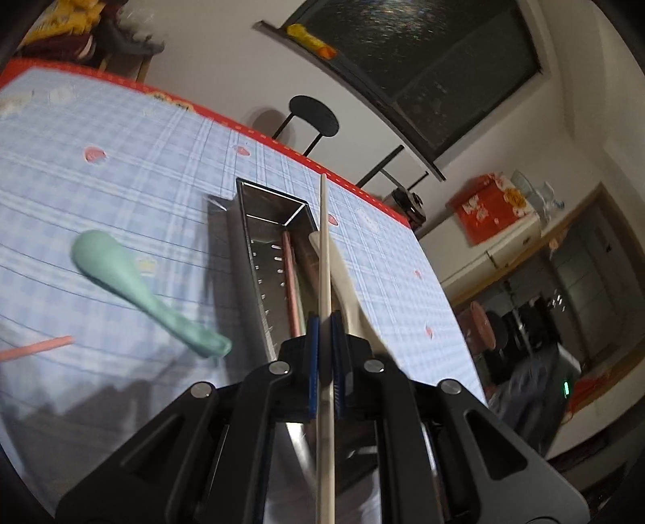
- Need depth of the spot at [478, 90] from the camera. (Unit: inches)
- 45.1 in
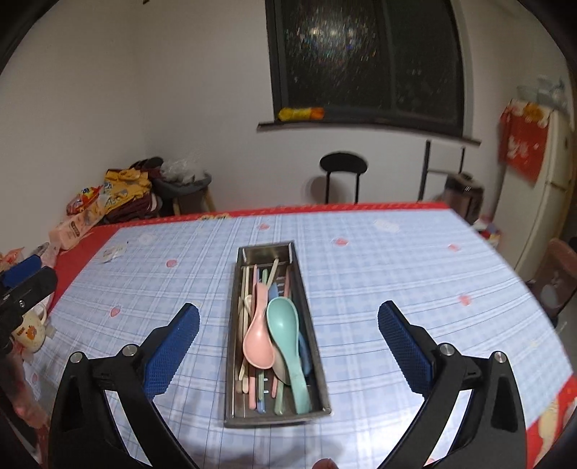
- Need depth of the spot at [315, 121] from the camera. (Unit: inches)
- 42.7 in
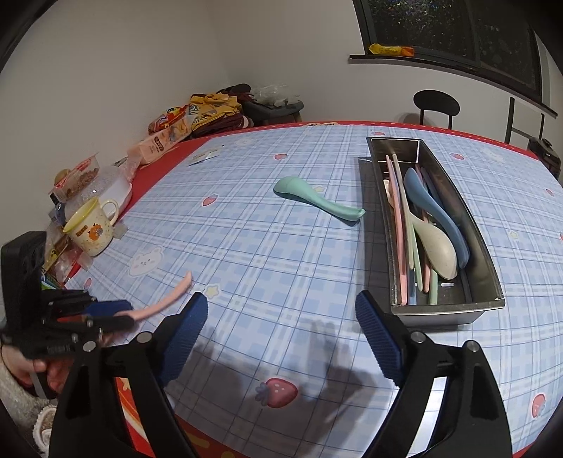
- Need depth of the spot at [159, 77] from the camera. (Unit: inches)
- 26.6 in
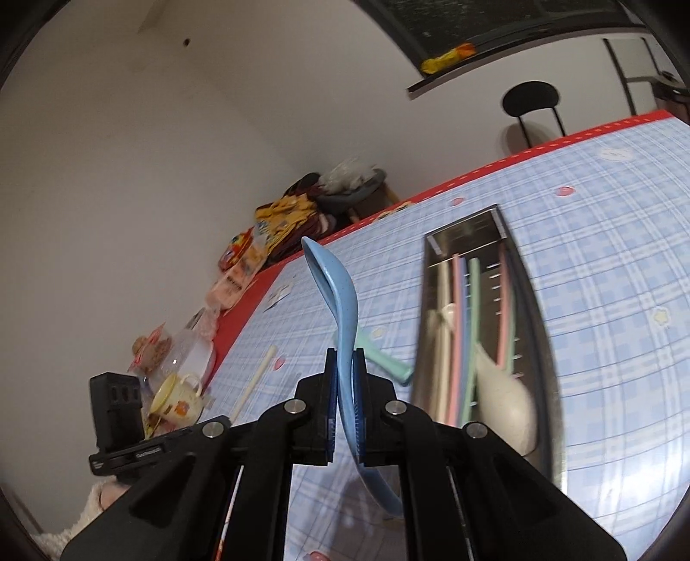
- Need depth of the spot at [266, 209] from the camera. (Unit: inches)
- 44.1 in
